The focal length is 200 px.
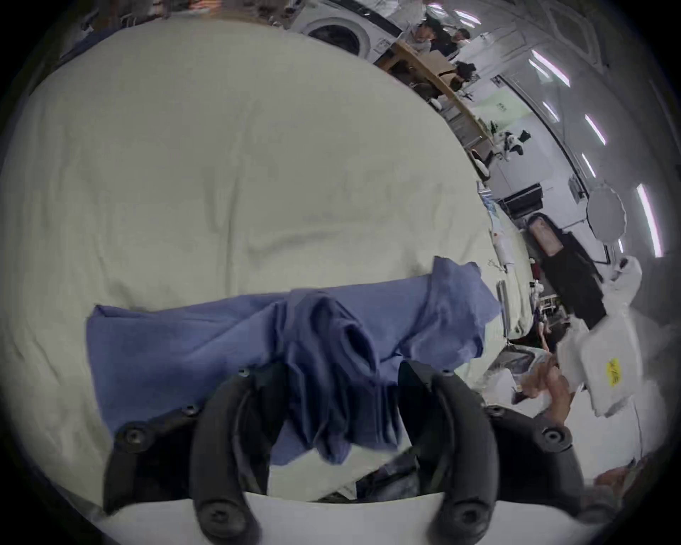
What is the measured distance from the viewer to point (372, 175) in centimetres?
24.7

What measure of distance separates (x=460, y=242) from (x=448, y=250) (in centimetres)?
7.1

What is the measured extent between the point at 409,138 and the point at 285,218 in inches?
15.40

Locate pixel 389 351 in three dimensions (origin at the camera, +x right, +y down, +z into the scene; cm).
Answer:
(3.8, 6.1, 14.5)

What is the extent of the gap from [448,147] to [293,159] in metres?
0.700

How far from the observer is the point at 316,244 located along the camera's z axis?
174 mm

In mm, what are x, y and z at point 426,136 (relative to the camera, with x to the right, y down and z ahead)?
(249, -395, 465)

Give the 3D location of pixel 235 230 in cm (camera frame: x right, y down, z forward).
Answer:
(-8.0, -3.3, 13.8)

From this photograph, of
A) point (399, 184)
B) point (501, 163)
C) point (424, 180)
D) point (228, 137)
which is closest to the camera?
point (228, 137)

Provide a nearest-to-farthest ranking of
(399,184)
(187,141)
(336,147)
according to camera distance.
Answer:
(187,141)
(336,147)
(399,184)

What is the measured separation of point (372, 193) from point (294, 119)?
13.9 cm

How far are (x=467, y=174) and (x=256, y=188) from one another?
791 millimetres

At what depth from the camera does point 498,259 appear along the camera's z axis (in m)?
0.512

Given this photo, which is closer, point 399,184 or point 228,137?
point 228,137

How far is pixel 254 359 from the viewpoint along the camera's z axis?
100 millimetres

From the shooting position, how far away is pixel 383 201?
0.798 feet

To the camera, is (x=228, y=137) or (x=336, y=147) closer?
(x=228, y=137)

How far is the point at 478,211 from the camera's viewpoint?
0.522m

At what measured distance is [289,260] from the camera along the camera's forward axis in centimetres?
15.7

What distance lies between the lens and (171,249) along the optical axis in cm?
10.8

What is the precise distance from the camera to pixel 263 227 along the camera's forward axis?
0.151 metres

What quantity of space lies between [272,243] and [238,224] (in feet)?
0.102
